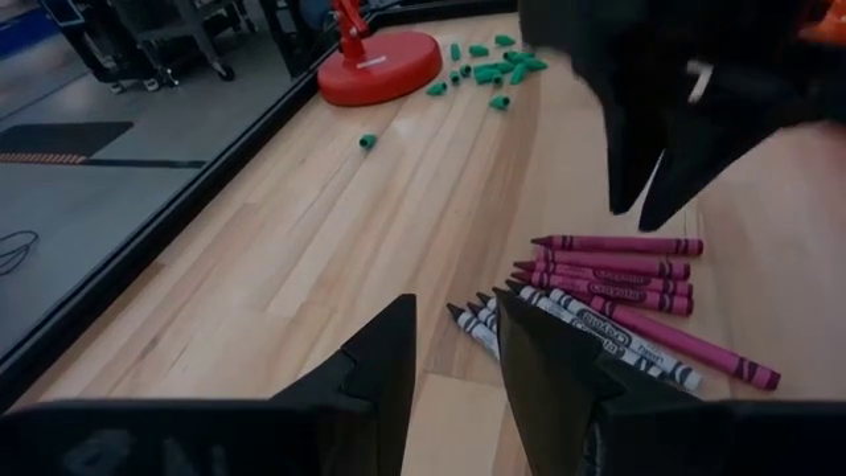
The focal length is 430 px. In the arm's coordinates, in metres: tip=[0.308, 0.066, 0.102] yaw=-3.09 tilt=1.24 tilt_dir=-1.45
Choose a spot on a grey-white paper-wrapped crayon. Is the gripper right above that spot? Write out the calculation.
Grey-white paper-wrapped crayon: pixel (680, 370)
Where the gripper would land: below the image
Gap right in the image ≈ 0.084 m
Gap up in the image ≈ 0.038 m
Image right, in the arm's axes = (cos(yaw), sin(yaw)) = (cos(-3.09), sin(-3.09)) = (-0.999, -0.052)
Image up, in the arm's axes = (-sin(yaw), cos(yaw)) = (0.052, -0.999)
Move = gap right × image right + gap up × image up = 0.084 × (-0.999, -0.052) + 0.038 × (0.052, -0.999) = (-0.082, -0.042) m
Target = tip + move = (0.308, 0.066) + (-0.082, -0.042) = (0.226, 0.024) m
Length of the move = √((-0.082)² + (-0.042)²) = 0.092 m
Lined up (within 0.02 m)? 0.092 ≥ 0.02, so no
